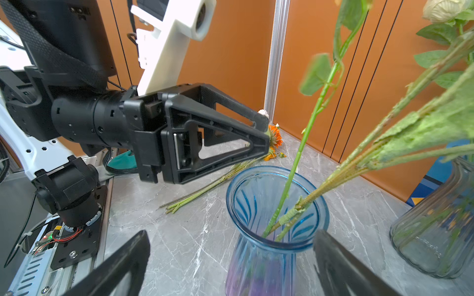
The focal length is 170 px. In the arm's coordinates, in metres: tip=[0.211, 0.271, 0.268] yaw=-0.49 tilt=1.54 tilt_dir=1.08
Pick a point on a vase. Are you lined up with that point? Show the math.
Vase: pixel (262, 267)
Where the gripper would land if lowered straight down: below the image
Gap right in the image ~ 0.034 m
Gap up in the image ~ 0.038 m
Image right, in the arm's axes = (cos(yaw), sin(yaw)) = (cos(-0.49), sin(-0.49)) = (0.882, -0.471)
Image up, in the arm's axes = (-sin(yaw), cos(yaw)) = (0.471, 0.882)
Move = gap right * image right + gap up * image up = 0.034 * (0.882, -0.471) + 0.038 * (0.471, 0.882) = (0.048, 0.018) m
Target = tip + move = (0.211, 0.271) + (0.048, 0.018) = (0.259, 0.289) m
Length of the move = sqrt(0.048**2 + 0.018**2) = 0.051 m
Lined up (within 0.02 m)? 0.051 >= 0.02, so no
